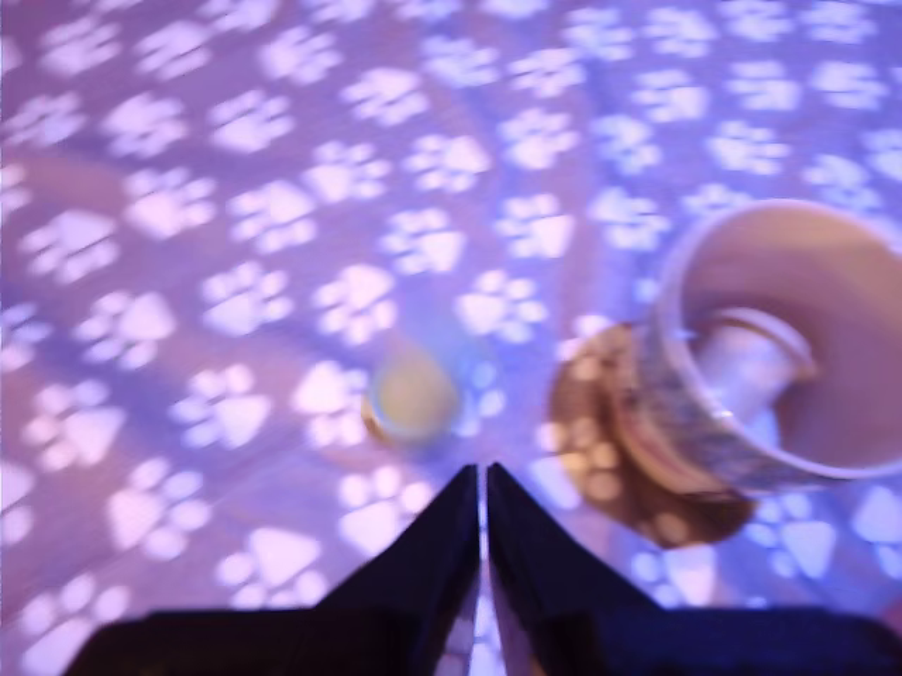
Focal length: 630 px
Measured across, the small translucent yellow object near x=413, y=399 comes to 3 cm.
